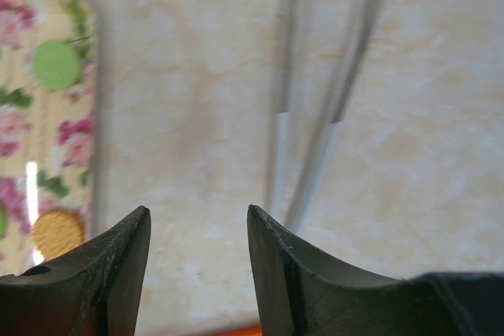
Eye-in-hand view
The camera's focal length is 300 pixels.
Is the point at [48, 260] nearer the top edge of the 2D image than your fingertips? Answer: No.
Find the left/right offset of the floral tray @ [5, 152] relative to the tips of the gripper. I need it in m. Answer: Should be 0.186 metres left.
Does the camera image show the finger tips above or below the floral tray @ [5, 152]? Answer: The finger tips appear below the floral tray @ [5, 152] in the camera image.
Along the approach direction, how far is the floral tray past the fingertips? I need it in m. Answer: Roughly 0.116 metres ahead of the tips.
